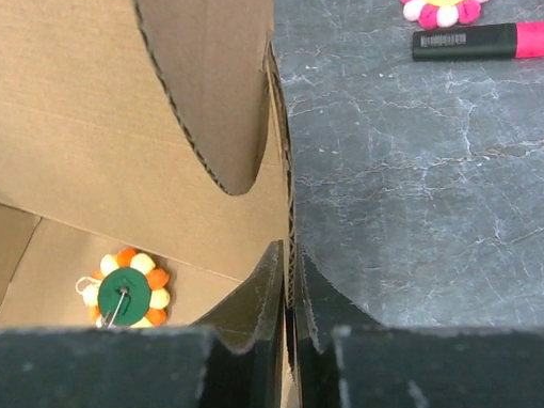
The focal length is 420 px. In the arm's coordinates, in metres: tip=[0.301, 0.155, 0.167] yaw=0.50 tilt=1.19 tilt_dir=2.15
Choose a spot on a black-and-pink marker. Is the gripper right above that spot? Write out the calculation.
Black-and-pink marker: pixel (511, 41)
Spot straight below the gripper: (337, 291)
Error right in the picture ≈ 0.137 m
Error up in the picture ≈ 0.170 m
Picture right, in the arm's axes = (cos(yaw), sin(yaw)) = (cos(0.50), sin(0.50)) = (0.878, 0.479)
Picture up, in the arm's axes = (-sin(yaw), cos(yaw)) = (-0.479, 0.878)
Move = error right · picture right + error up · picture up = 0.137 · (0.878, 0.479) + 0.170 · (-0.479, 0.878) = (0.039, 0.215) m
New position = tip + move = (0.301, 0.155) + (0.039, 0.215) = (0.340, 0.370) m
Length of the move = √(0.039² + 0.215²) = 0.219 m
Lined up (within 0.02 m)? 0.219 ≥ 0.02, so no
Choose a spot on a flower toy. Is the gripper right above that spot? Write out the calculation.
Flower toy: pixel (124, 295)
Spot straight below the gripper: (337, 291)
Error right in the picture ≈ -0.141 m
Error up in the picture ≈ -0.002 m
Picture right, in the arm's axes = (cos(yaw), sin(yaw)) = (cos(0.50), sin(0.50)) = (0.878, 0.479)
Picture up, in the arm's axes = (-sin(yaw), cos(yaw)) = (-0.479, 0.878)
Move = error right · picture right + error up · picture up = -0.141 · (0.878, 0.479) + (-0.002) · (-0.479, 0.878) = (-0.123, -0.069) m
New position = tip + move = (0.301, 0.155) + (-0.123, -0.069) = (0.178, 0.086) m
Length of the move = √((-0.123)² + (-0.069)²) = 0.141 m
Lined up (within 0.02 m)? 0.141 ≥ 0.02, so no
